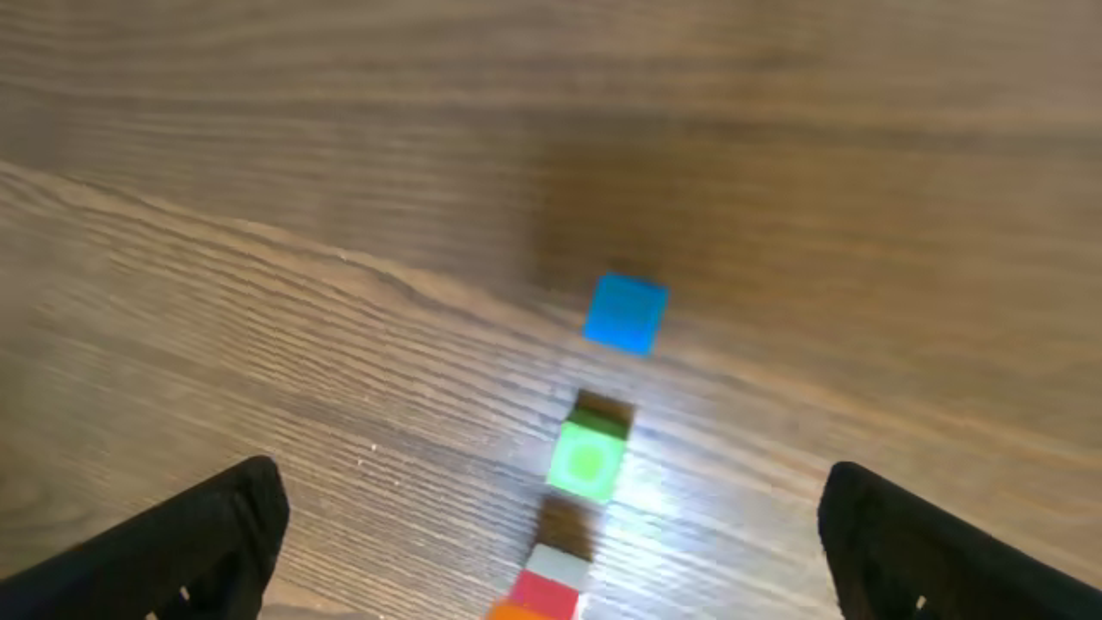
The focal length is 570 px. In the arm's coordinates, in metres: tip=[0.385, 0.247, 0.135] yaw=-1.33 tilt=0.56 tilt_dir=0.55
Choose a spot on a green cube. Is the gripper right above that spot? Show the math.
Green cube: pixel (591, 446)
Where the gripper would land: (615, 399)
Error right in the image ~ -0.007 m
Error up in the image ~ -0.017 m
Image right, in the arm's axes = (cos(yaw), sin(yaw)) = (cos(-1.33), sin(-1.33)) = (0.238, -0.971)
Image up, in the arm's axes = (-sin(yaw), cos(yaw)) = (0.971, 0.238)
Move = error right * image right + error up * image up = -0.007 * (0.238, -0.971) + (-0.017) * (0.971, 0.238) = (-0.018, 0.003) m
New position = tip + move = (0.385, 0.247) + (-0.018, 0.003) = (0.367, 0.250) m
Length of the move = sqrt((-0.018)**2 + 0.003**2) = 0.018 m
Lined up (within 0.02 m)? 0.018 < 0.02, so yes
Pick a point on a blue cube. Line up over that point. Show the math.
Blue cube: pixel (629, 300)
Where the gripper would land: (615, 399)
Error right in the image ~ 0.007 m
Error up in the image ~ 0.042 m
Image right, in the arm's axes = (cos(yaw), sin(yaw)) = (cos(-1.33), sin(-1.33)) = (0.238, -0.971)
Image up, in the arm's axes = (-sin(yaw), cos(yaw)) = (0.971, 0.238)
Move = error right * image right + error up * image up = 0.007 * (0.238, -0.971) + 0.042 * (0.971, 0.238) = (0.042, 0.003) m
New position = tip + move = (0.385, 0.247) + (0.042, 0.003) = (0.427, 0.250) m
Length of the move = sqrt(0.042**2 + 0.003**2) = 0.042 m
Lined up before the move (within 0.02 m)? 0.042 >= 0.02, so no
